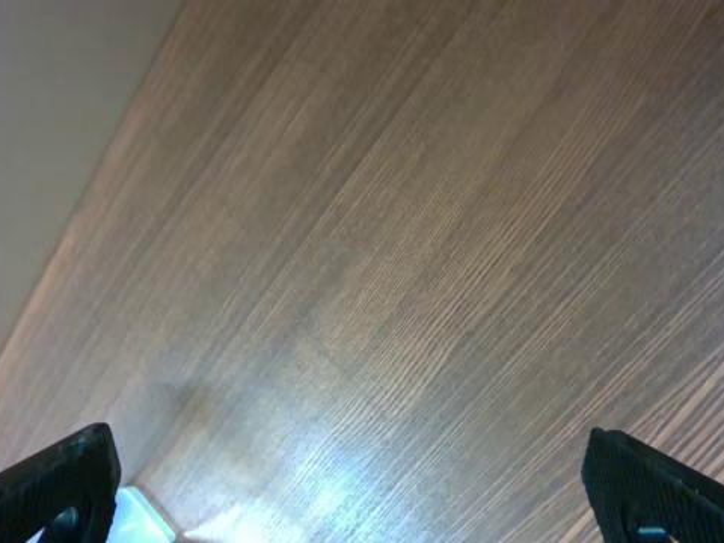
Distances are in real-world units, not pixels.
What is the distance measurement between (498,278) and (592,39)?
0.533 ft

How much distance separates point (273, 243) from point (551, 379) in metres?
0.227

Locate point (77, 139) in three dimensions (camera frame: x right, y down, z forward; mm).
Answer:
(-270, -126, 463)

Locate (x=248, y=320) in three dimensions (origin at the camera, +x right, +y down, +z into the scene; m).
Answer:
(-0.092, 0.040, 0.398)

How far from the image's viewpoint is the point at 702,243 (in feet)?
0.904

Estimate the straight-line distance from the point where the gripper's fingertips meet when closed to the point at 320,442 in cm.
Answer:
28.6

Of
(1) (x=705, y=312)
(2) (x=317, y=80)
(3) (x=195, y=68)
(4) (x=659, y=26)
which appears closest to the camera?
(1) (x=705, y=312)

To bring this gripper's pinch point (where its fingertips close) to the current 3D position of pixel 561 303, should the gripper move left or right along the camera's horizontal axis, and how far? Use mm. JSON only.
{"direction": "right", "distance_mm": 124}

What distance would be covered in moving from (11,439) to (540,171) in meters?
0.573

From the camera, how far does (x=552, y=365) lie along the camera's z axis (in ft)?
0.993

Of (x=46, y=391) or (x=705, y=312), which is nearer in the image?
(x=705, y=312)

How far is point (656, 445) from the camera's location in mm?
278

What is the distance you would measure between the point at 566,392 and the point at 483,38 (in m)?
0.243

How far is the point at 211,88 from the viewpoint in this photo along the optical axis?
43.3 centimetres

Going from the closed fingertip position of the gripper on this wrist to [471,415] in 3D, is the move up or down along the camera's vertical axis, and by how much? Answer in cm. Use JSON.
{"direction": "down", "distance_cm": 6.0}

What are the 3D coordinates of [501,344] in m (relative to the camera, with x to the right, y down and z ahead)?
(0.090, 0.047, 0.316)

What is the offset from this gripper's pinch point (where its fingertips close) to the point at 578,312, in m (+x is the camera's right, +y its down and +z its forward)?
(0.133, -0.009, 0.204)

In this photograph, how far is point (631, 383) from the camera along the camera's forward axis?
0.285m

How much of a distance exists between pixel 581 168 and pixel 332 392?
0.752 feet

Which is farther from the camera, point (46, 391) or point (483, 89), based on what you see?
point (46, 391)

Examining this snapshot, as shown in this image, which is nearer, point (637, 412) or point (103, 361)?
point (637, 412)

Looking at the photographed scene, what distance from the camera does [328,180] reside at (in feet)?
1.240

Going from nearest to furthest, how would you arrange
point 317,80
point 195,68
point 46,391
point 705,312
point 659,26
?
point 705,312
point 659,26
point 317,80
point 195,68
point 46,391

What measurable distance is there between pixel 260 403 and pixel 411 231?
0.592 feet

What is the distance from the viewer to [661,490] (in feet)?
0.239

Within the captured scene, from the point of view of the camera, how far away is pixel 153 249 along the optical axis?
44.7 cm

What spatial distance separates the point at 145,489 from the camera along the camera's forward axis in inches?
16.90
